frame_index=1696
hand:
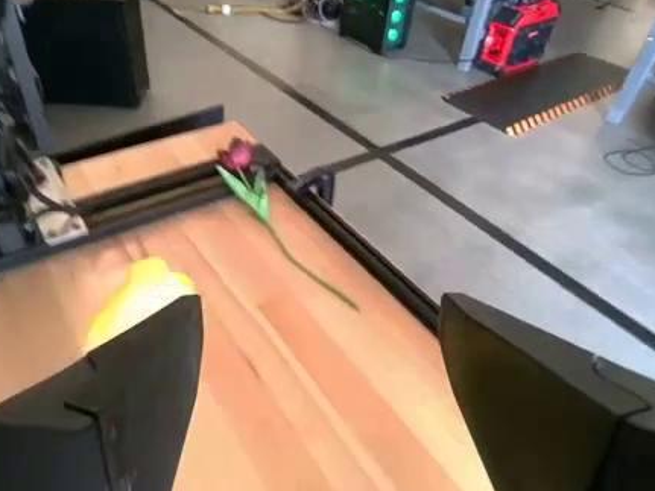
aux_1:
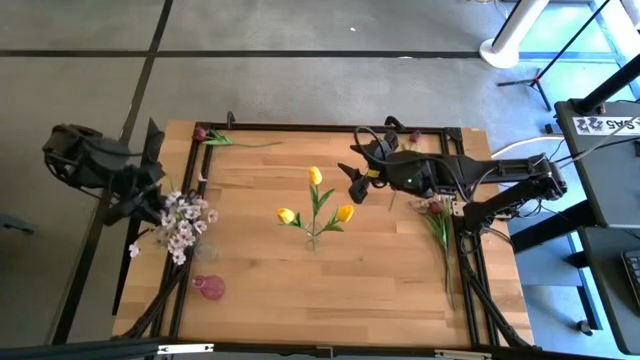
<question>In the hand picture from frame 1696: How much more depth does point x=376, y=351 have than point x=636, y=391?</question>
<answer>Roughly 0.46 m</answer>
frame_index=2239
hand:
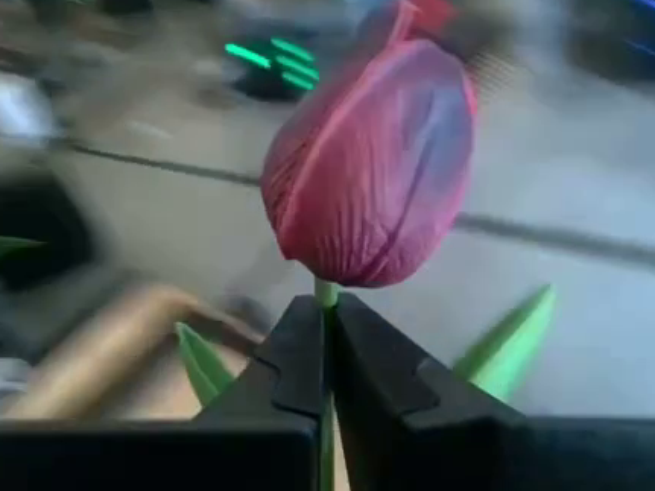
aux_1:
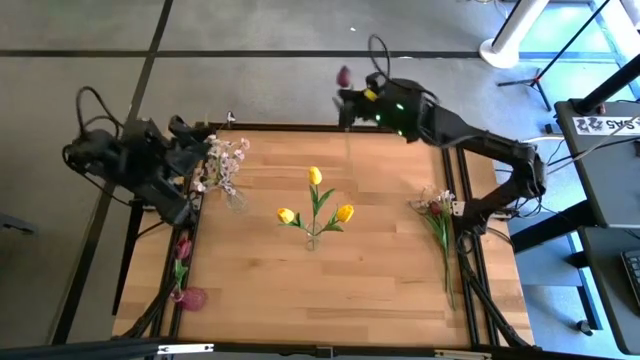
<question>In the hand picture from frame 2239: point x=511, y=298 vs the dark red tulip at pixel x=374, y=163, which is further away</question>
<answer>Point x=511, y=298</answer>
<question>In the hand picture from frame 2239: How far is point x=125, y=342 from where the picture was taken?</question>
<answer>Roughly 0.69 m</answer>
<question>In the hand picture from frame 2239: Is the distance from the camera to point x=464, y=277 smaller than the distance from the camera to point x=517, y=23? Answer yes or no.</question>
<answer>Yes</answer>
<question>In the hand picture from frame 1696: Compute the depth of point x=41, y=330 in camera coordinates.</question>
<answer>Roughly 0.50 m</answer>
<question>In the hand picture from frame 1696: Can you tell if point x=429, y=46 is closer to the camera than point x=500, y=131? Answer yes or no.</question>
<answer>No</answer>
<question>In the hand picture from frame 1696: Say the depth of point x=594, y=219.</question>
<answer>Roughly 2.17 m</answer>
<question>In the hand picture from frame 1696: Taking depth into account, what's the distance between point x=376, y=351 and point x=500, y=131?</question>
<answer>Roughly 2.41 m</answer>
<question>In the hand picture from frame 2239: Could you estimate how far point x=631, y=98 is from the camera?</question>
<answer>Roughly 2.29 m</answer>
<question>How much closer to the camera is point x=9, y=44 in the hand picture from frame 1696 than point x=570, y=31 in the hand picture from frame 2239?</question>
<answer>1.14 m</answer>
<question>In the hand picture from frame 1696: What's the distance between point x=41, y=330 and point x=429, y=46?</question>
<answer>Roughly 3.45 m</answer>
